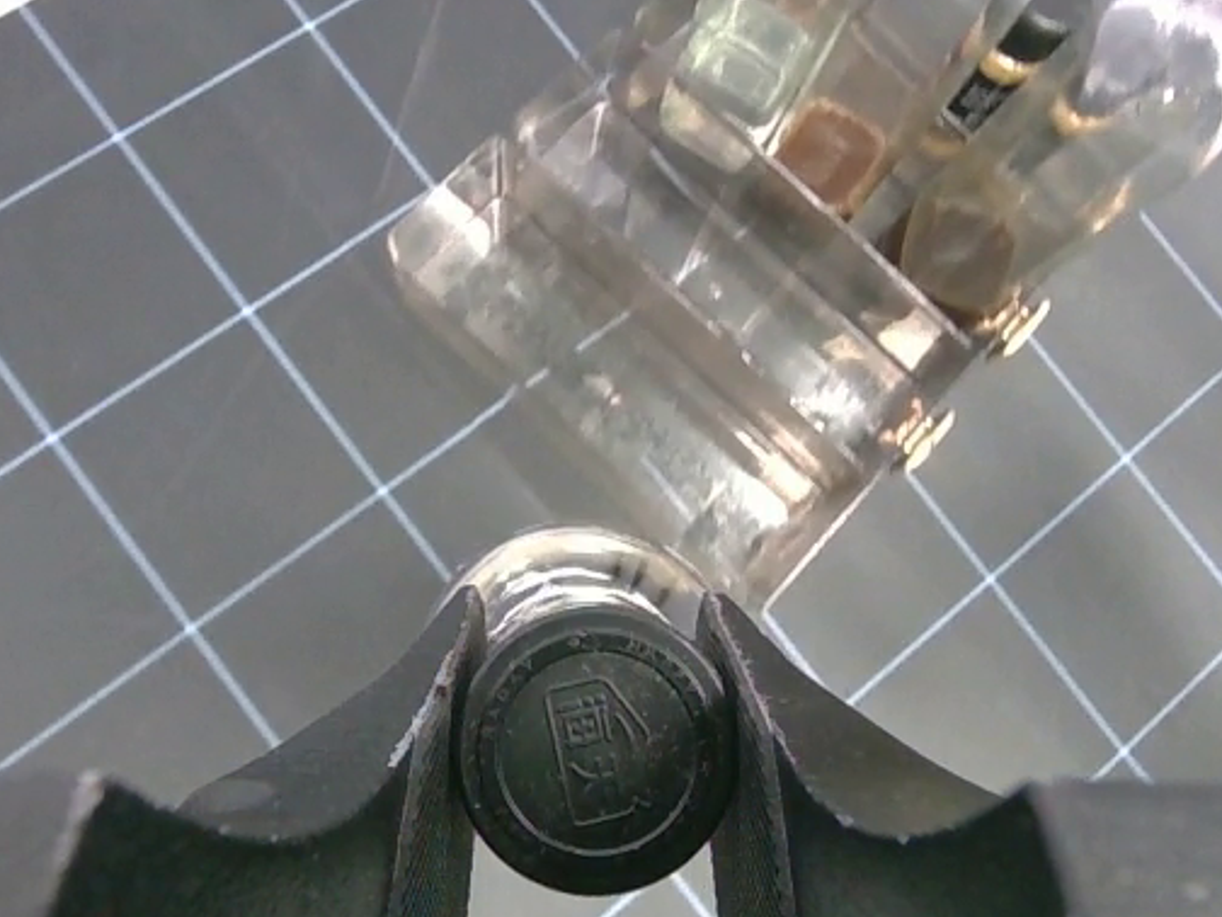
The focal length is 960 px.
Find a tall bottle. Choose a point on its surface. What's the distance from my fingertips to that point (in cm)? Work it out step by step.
Where the fingertips would meet: at (591, 607), depth ~ 14.9 cm
Tall bottle: at (1135, 103), depth ~ 30.6 cm
Forward = object depth - fingertip depth = 30.6 - 14.9 = 15.7 cm
Right of the fingertips ~ 17.3 cm
Down from the fingertips ~ -14.4 cm
Total distance = sqrt(forward**2 + right**2 + down**2) = sqrt(15.7**2 + 17.3**2 + (-14.4)**2) = 27.4 cm
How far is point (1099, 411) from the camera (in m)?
0.503
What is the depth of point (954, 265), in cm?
43.1
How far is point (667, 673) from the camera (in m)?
0.110
